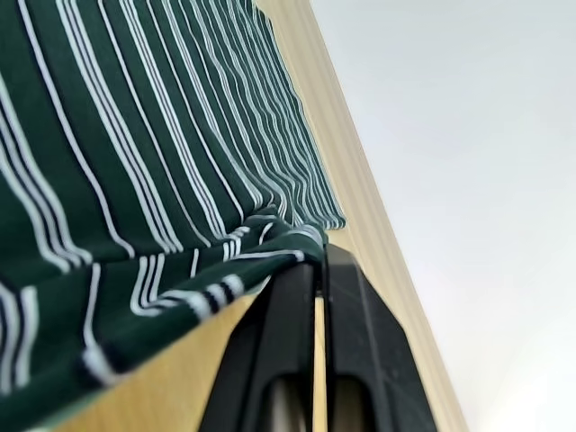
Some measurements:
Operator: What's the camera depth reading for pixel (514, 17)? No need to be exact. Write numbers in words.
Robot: forty-seven centimetres
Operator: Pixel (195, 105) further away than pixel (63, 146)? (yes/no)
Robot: yes
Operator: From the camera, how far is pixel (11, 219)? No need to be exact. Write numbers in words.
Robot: nine centimetres
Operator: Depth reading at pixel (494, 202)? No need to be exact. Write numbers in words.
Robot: fifty-three centimetres
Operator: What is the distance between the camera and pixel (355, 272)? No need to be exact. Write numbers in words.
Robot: eight centimetres
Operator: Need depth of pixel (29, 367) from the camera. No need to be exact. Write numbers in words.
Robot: eight centimetres
